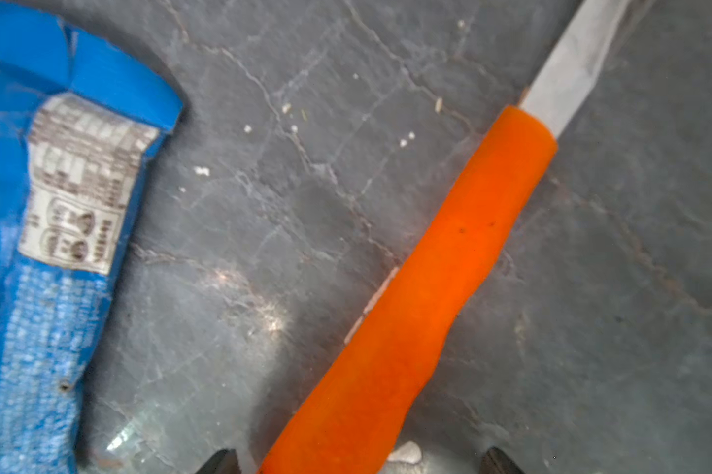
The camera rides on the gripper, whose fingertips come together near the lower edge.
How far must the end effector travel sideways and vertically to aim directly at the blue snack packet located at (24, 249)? 0.084 m to the left / 0.057 m up
